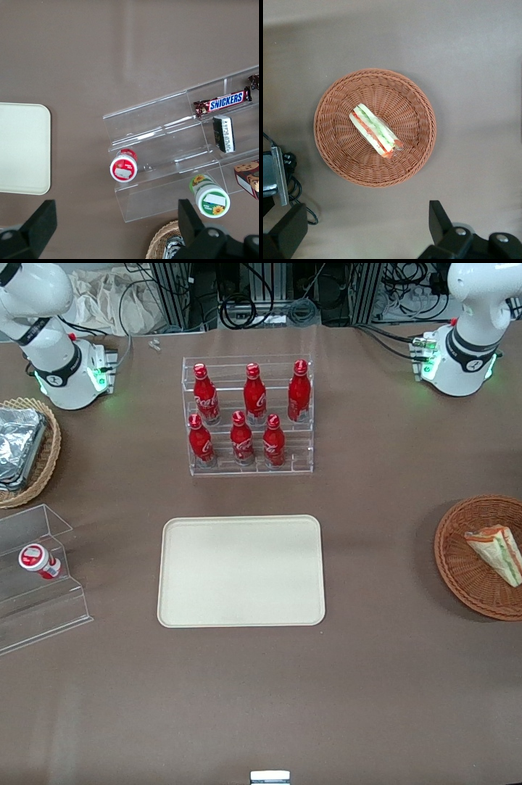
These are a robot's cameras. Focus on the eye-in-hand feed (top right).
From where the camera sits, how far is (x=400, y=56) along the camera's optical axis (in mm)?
519

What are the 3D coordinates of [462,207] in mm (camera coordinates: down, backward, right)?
(233, -615, 211)

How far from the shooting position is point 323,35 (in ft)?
1.673

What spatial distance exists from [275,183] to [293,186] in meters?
0.062

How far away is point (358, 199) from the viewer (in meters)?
0.611

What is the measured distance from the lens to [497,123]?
55.7cm

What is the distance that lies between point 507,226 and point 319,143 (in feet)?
1.990

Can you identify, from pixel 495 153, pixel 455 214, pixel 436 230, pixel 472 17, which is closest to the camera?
pixel 436 230

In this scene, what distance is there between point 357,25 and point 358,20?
0.038ft

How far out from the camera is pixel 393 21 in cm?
50.2

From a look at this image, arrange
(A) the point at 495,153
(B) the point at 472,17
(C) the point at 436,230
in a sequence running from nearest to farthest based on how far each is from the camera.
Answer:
(C) the point at 436,230 → (B) the point at 472,17 → (A) the point at 495,153

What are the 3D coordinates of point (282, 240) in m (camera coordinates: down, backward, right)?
(0.059, -0.112, -0.059)

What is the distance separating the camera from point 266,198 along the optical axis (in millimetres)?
578

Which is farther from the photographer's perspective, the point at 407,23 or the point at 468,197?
the point at 468,197

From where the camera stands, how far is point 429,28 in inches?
19.86

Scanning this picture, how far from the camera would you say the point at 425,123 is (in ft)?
1.697

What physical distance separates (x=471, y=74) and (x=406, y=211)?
1.400 ft

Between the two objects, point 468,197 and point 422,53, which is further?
point 468,197

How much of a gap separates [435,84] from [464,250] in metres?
0.481

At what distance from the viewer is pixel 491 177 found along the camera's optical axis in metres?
0.593

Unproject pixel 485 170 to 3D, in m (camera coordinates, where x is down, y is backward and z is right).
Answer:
(0.117, -0.588, 0.267)

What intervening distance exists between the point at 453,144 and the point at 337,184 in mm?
344

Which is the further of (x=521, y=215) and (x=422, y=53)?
(x=521, y=215)
